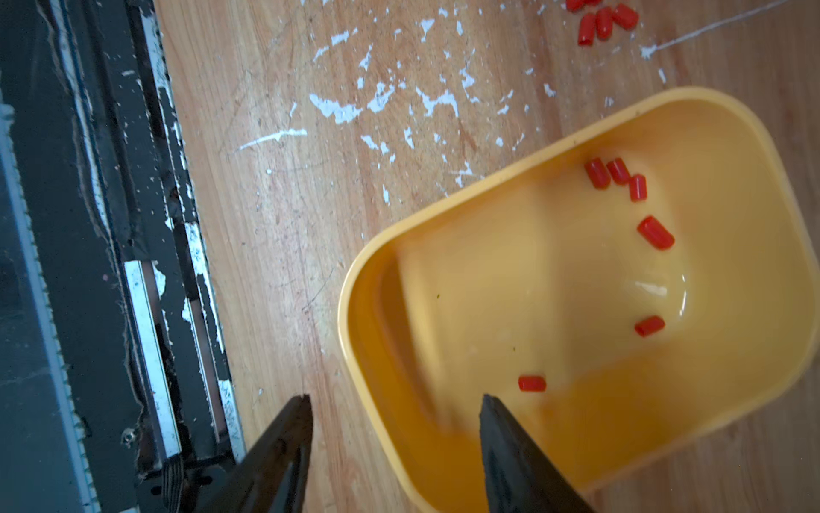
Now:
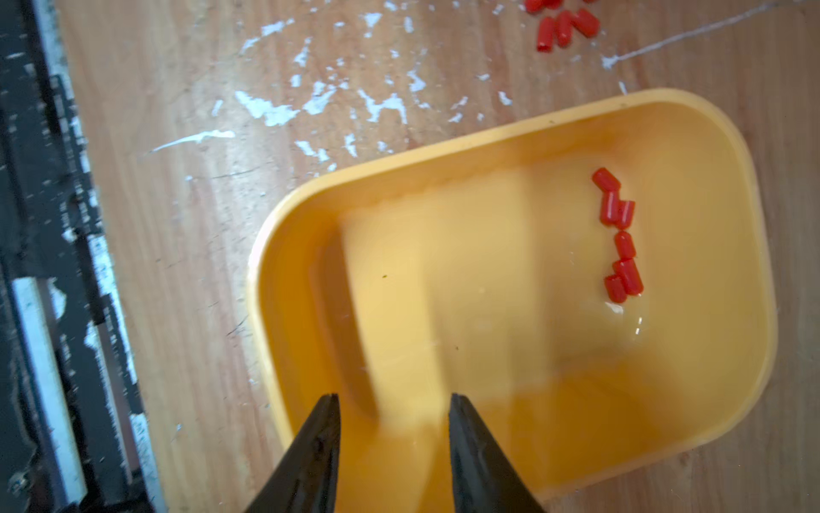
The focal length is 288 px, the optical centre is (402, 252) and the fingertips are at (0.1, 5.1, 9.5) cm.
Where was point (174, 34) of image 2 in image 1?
[257, 48]
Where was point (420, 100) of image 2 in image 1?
[471, 95]
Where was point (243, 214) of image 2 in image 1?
[315, 202]
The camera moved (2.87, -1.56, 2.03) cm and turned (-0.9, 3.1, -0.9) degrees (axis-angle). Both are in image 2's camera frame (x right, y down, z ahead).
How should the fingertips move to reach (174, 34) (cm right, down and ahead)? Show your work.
Match in image 1: (257, 48)
Lens distortion: small
With the camera's turn undone = (257, 48) rotated by (0.9, -3.1, 0.9) degrees = (238, 32)
Parallax in x = 238 - 174 = 64 px
Pixels from centre = 238 - 402 = -164 px
Depth = (focal length × move right - pixels from centre × move ahead) / parallax = (288 × 2.87 - (-164) × 2.03) / 64 = (826.56 - (-332.92)) / 64 = 1159.48 / 64 = 18.1 cm
Right of the camera ≈ -14.4 cm
Down from the camera ≈ -12.8 cm
Offset = (right, down, depth) - fingertips = (-14.4, -12.8, 18.1) - (0.1, 5.1, 9.5) = (-14.5, -17.9, 8.6) cm
Is that point where the fingertips would close? no
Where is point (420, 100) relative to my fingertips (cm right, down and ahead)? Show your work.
Match in image 1: (471, 95)
Lens distortion: small
With the camera's turn undone = (471, 95) rotated by (0.9, -3.1, 0.9) degrees = (458, 92)
Parallax in x = 458 - 420 = 38 px
Pixels from centre = 458 - 402 = 56 px
Depth = (focal length × move right - pixels from centre × move ahead) / parallax = (288 × 2.87 - 56 × 2.03) / 38 = (826.56 - 113.68) / 38 = 712.88 / 38 = 18.8 cm
Right of the camera ≈ 1.1 cm
Down from the camera ≈ -9.3 cm
Offset = (right, down, depth) - fingertips = (1.1, -9.3, 18.8) - (0.1, 5.1, 9.5) = (1.0, -14.4, 9.3) cm
Is that point where the fingertips would close? no
